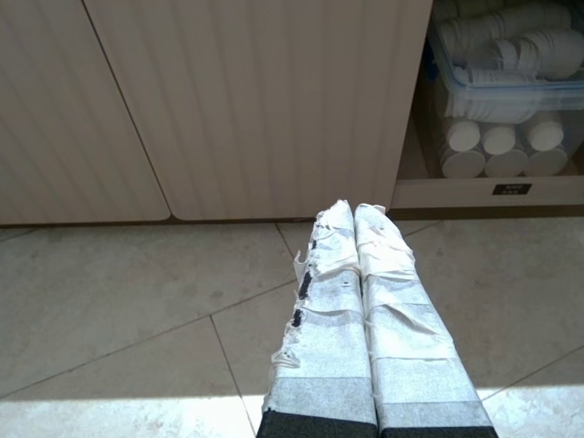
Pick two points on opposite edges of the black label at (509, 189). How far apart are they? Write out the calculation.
Real size ~ 7.0 cm
Edge pixels: (493, 189), (529, 189)
Size in the image = 529 - 493 = 36 px
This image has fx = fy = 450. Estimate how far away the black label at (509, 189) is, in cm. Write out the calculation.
Depth = focal length * real size / size in the image = 450 * 7.0 / 36 = 87.5 cm
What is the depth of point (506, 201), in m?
0.903
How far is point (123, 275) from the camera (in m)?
0.876
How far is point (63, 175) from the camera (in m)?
0.777
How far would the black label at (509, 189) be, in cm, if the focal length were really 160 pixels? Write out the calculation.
Depth = focal length * real size / size in the image = 160 * 7.0 / 36 = 31.1 cm
